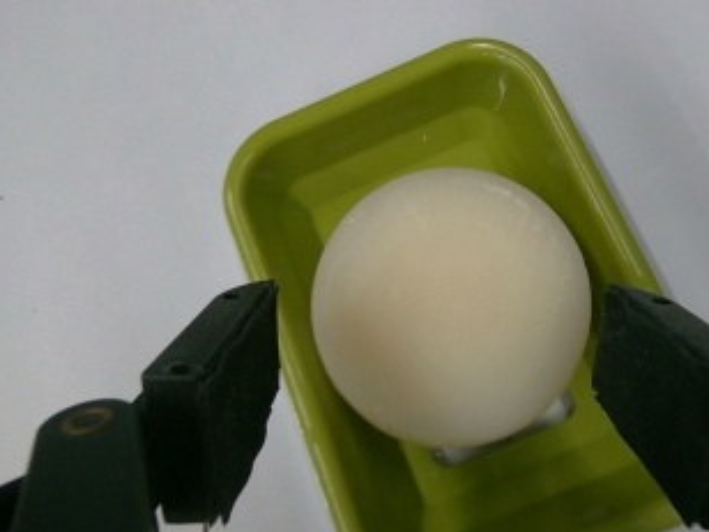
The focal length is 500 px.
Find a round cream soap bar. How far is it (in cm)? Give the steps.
Position in the image: (452, 307)
Opposite edges: (311, 307), (590, 307)
Size in pixels = 590 − 311 = 279 px
Physical size ≈ 6.2 cm
Depth = focal length × physical size / size in pixels = 500 × 6.2 / 279 = 11.1 cm
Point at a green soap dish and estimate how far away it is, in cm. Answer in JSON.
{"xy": [466, 109], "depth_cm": 14.7}
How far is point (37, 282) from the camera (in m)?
0.178
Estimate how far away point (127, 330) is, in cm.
17.1
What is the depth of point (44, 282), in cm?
17.8
